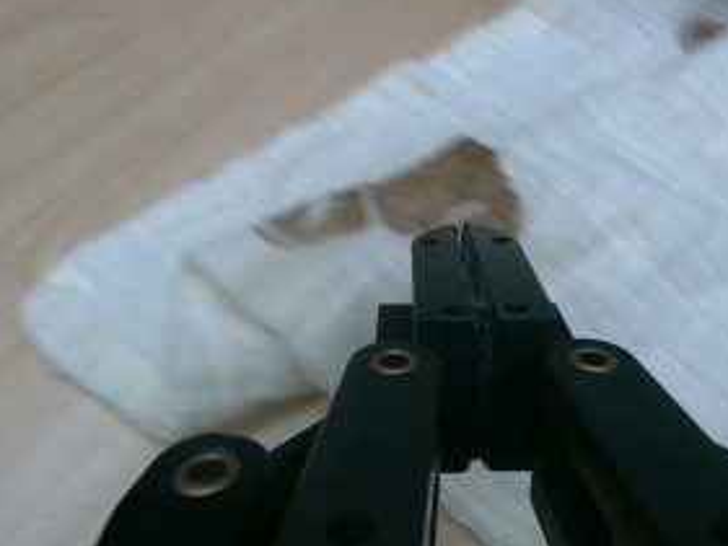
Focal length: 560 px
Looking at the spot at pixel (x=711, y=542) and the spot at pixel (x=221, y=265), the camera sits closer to the spot at pixel (x=711, y=542).
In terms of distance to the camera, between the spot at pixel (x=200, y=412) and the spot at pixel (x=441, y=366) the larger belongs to the spot at pixel (x=200, y=412).
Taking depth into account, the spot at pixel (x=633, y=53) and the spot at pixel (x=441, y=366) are 0.163 m apart.
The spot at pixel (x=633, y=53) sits 0.189 m from the camera.
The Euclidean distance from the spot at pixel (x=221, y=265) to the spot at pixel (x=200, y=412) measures 0.040 m.
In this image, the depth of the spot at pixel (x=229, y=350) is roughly 0.145 m.
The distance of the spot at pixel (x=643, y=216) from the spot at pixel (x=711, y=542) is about 0.131 m.
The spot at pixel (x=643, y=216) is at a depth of 0.159 m.
